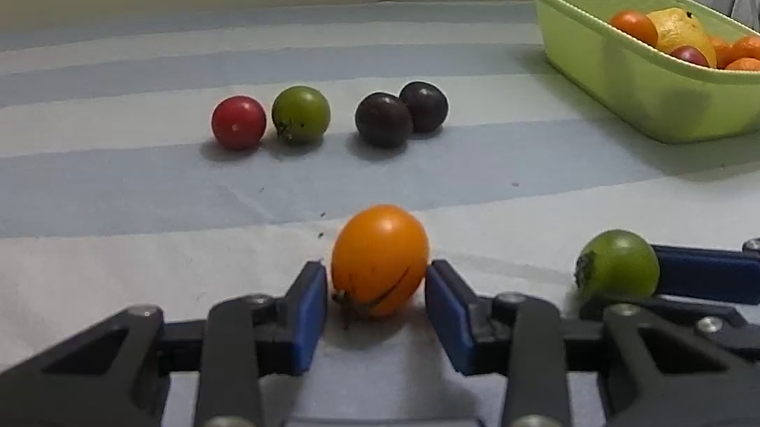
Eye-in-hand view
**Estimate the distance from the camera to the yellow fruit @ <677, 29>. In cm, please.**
27.5 centimeters

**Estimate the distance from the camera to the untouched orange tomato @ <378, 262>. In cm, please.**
14.7 centimeters

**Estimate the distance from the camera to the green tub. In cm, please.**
24.7 centimeters

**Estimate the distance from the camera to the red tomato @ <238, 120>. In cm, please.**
22.6 centimeters

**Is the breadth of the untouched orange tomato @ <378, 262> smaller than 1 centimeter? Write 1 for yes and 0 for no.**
0

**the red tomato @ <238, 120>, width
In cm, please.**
2.5 centimeters

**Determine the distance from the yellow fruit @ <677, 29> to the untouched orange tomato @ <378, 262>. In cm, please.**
24.6 centimeters

